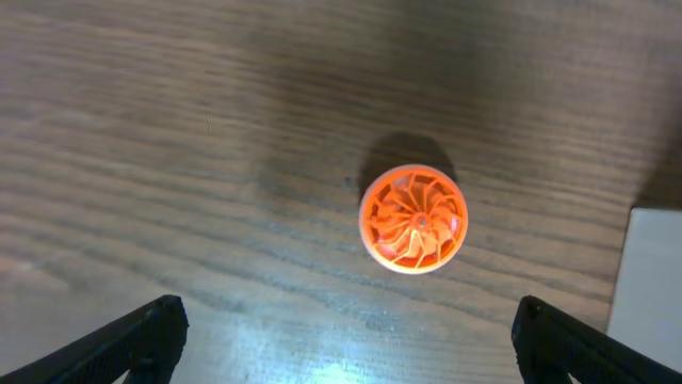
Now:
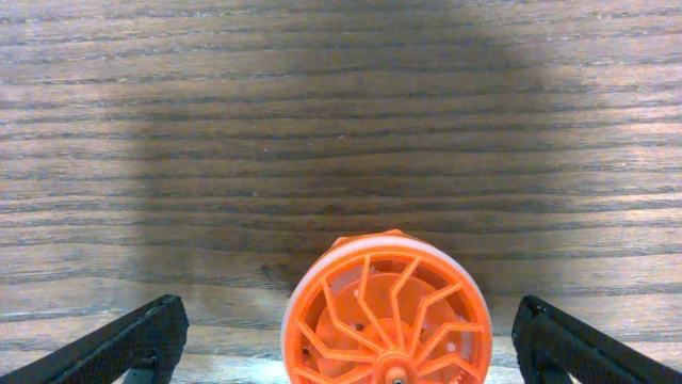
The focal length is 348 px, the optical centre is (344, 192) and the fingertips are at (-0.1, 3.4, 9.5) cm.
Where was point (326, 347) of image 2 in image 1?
[387, 210]
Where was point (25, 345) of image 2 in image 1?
[204, 193]
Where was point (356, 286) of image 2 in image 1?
[406, 186]
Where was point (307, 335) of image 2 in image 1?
[378, 204]
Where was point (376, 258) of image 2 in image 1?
[418, 173]
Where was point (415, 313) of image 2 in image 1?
[433, 202]
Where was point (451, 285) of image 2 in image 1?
[450, 194]
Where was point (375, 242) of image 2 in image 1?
[417, 166]
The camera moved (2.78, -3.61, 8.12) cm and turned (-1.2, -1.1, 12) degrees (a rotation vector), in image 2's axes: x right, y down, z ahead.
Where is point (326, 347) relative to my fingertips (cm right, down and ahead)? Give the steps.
Match in image 1: (387, 210)
Lens distortion: small
Without the rotation = (387, 210) rotated by (1.2, 1.1, -12) degrees = (396, 193)
Parallax in y = 193 - 347 = -154 px
Pixels from centre = 193 - 192 = 1 px
Depth = (focal length × move down - pixels from centre × move ahead) / parallax = (348 × (-3.61) - 1 × 8.12) / (-154) = (-1256.28 - 8.12) / (-154) = -1264.4 / (-154) = 8.2 cm
Right of the camera = (x - centre x) × depth / focal length = (326 - 344) × 8.2 / 348 = -0.4 cm
Down from the camera = (y - centre y) × depth / focal length = (347 - 192) × 8.2 / 348 = 3.7 cm
From the fingertips = (right, down, depth) - fingertips = (-0.4, 3.7, 8.2) - (-0.1, 3.4, 9.5) = (-0.3, 0.3, -1.3) cm
If I closed now, would that point be between the fingertips? yes
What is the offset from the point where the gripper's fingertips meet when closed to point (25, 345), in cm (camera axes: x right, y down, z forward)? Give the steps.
Match in image 1: (204, 193)
Lens distortion: small
Without the rotation = (204, 193) rotated by (1.2, 1.1, -12) degrees = (214, 214)
Parallax in x = 214 - 25 = 189 px
Pixels from centre = 214 - 344 = -130 px
Depth = (focal length × move right - pixels from centre × move ahead) / parallax = (348 × 2.78 - (-130) × 8.12) / 189 = (967.44 - (-1055.6)) / 189 = 2023.04 / 189 = 10.7 cm
Right of the camera = (x - centre x) × depth / focal length = (25 - 344) × 10.7 / 348 = -9.8 cm
Down from the camera = (y - centre y) × depth / focal length = (345 - 192) × 10.7 / 348 = 4.7 cm
From the fingertips = (right, down, depth) - fingertips = (-9.8, 4.7, 10.7) - (-0.1, 3.4, 9.5) = (-9.7, 1.3, 1.2) cm
If I closed now, would that point be between the fingertips? no
